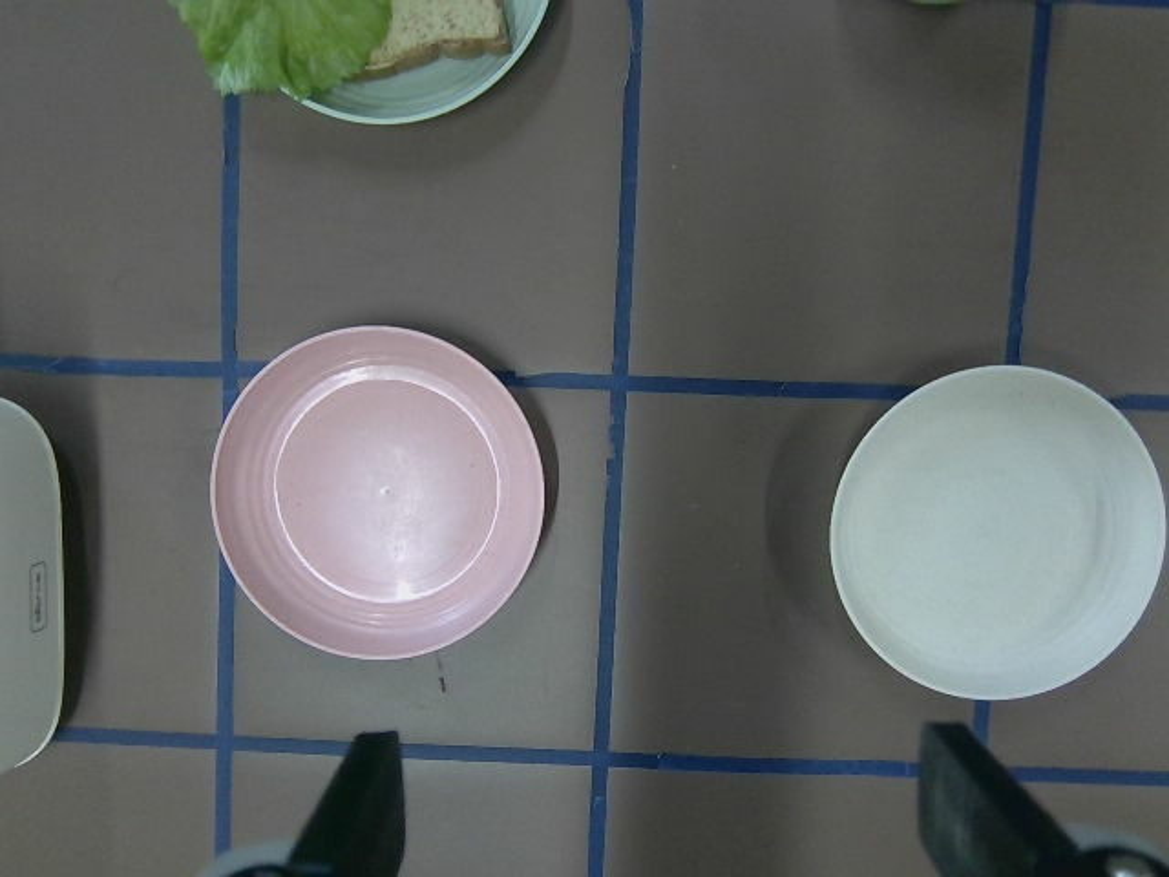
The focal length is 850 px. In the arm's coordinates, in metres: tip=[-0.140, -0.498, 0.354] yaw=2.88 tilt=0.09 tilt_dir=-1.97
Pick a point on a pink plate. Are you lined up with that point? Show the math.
Pink plate: pixel (379, 475)
Spot straight below the gripper: (607, 521)
Offset right in the image ≈ -0.142 m
Offset up in the image ≈ 0.031 m
Image right, in the arm's axes = (cos(yaw), sin(yaw)) = (cos(2.88), sin(2.88)) = (-0.966, 0.259)
Image up, in the arm's axes = (-sin(yaw), cos(yaw)) = (-0.259, -0.966)
Move = offset right · image right + offset up · image up = -0.142 · (-0.966, 0.259) + 0.031 · (-0.259, -0.966) = (0.129, -0.067) m
Target = tip + move = (-0.140, -0.498) + (0.129, -0.067) = (-0.011, -0.565) m
Distance to move = √(0.129² + (-0.067)²) = 0.145 m
Lined up (within 0.02 m)? 0.145 ≥ 0.02, so no
